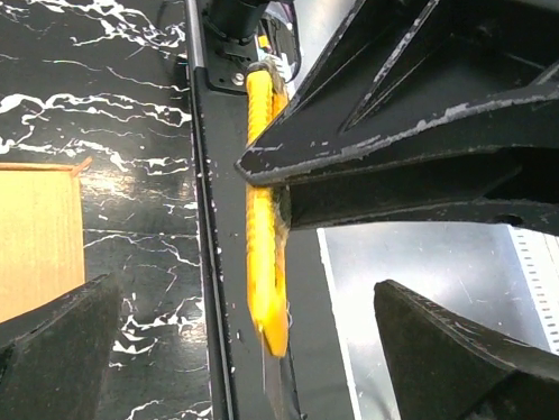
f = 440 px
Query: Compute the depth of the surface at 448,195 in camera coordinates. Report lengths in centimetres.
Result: 14.0 cm
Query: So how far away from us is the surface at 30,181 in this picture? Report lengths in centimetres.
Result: 32.1 cm
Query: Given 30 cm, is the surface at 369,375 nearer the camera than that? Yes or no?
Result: No
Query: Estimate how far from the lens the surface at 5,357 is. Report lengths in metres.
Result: 0.078 m
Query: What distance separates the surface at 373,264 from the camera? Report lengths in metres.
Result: 0.511 m
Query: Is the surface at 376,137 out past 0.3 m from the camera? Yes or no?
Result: No
